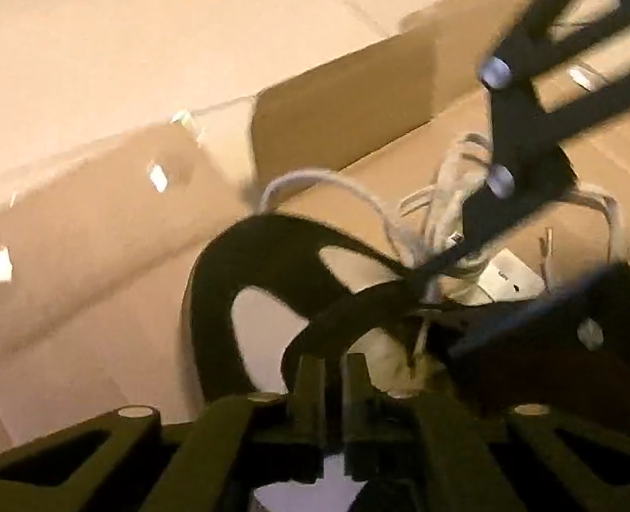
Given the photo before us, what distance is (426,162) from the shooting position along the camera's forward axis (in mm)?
343

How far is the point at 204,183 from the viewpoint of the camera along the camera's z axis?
0.999 ft

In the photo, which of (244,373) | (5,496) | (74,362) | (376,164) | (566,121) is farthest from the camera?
(376,164)

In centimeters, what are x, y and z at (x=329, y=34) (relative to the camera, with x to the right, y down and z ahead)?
(1.0, -16.8, 42.5)

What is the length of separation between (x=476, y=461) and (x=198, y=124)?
12.25 inches

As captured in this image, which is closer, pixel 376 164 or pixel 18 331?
pixel 18 331

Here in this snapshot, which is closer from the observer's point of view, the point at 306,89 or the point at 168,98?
the point at 306,89

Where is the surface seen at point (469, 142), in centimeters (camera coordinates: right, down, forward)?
(9.7, -7.0, 35.6)

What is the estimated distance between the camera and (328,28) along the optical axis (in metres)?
0.431

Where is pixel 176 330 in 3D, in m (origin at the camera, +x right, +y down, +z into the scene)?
(-0.064, 0.035, 0.266)

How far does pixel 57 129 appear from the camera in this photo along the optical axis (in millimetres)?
342

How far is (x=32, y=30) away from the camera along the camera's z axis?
403 millimetres

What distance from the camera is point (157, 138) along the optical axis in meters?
0.303

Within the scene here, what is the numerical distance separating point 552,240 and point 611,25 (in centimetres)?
21.2

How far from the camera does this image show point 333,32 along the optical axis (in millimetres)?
427

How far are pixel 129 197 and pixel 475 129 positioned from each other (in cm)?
21.9

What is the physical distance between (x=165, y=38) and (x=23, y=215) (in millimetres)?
199

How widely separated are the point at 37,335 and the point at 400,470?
0.695 ft

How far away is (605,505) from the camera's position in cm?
6.3

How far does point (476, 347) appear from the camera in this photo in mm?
173

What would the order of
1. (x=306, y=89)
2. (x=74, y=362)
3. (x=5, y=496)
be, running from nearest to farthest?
(x=5, y=496) < (x=74, y=362) < (x=306, y=89)

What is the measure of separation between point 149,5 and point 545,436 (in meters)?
0.448

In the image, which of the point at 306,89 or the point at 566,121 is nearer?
the point at 566,121
